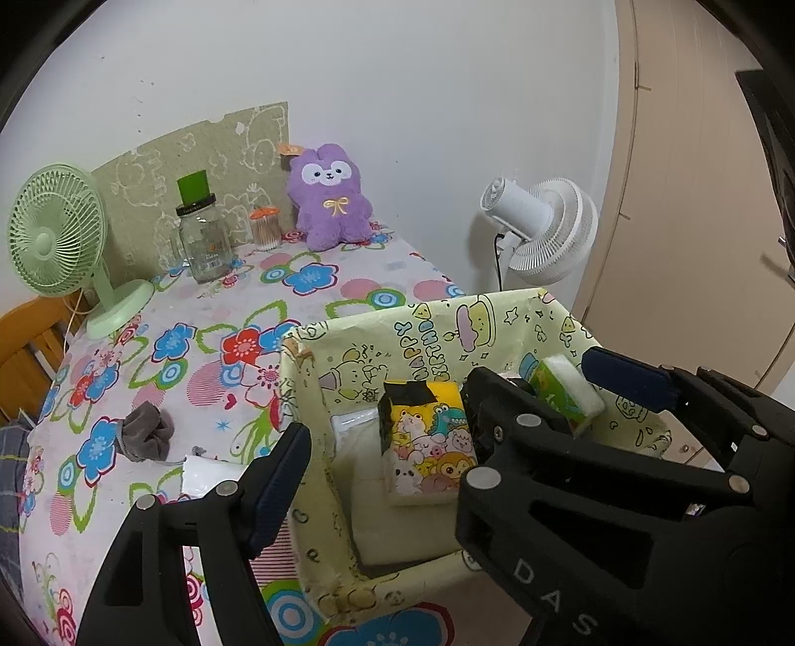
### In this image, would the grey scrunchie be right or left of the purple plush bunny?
left

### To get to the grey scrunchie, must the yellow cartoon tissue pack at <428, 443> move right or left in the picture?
left

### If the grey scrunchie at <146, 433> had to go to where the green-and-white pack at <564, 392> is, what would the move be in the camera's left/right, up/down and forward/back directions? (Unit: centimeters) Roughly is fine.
33 centimetres right; 5 centimetres up; 2 centimetres back

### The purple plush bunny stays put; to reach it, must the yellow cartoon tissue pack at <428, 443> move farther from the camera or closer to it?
farther

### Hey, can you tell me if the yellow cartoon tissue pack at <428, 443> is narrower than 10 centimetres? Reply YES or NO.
YES

